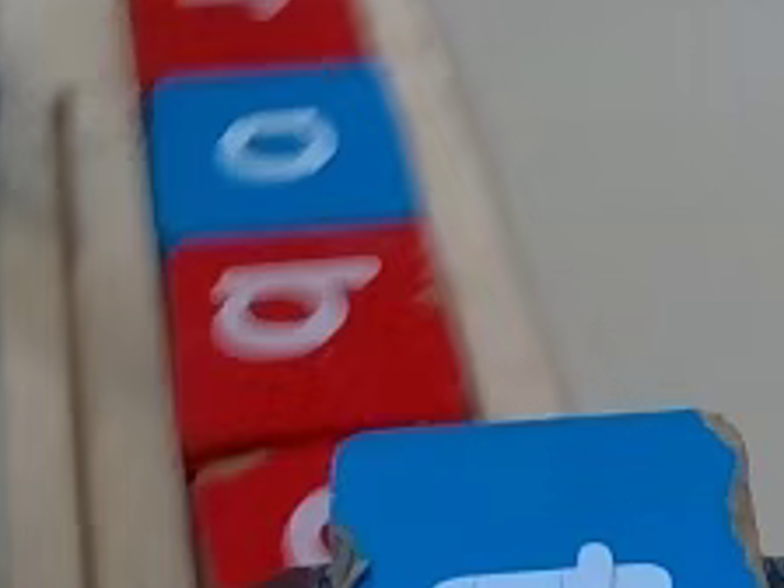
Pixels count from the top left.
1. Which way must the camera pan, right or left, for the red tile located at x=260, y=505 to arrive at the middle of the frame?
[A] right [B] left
[B] left
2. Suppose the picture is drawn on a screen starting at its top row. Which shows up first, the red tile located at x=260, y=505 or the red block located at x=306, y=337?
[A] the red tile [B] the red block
[B] the red block
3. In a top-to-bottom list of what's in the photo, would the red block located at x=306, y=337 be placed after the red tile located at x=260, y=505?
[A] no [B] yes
[A] no
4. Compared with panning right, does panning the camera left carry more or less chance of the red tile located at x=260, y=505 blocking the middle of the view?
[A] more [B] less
[A] more
